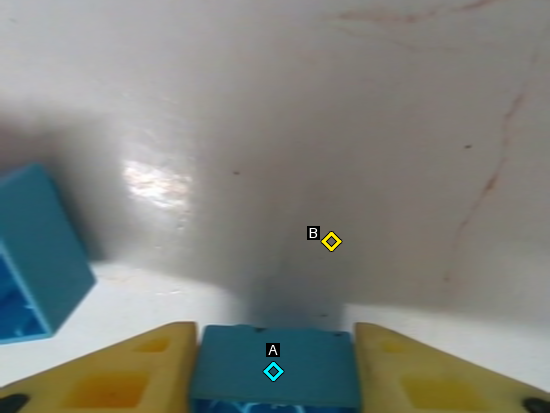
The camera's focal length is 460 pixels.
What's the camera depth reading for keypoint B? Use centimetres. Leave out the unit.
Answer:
10
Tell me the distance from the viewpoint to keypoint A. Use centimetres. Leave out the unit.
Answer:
9
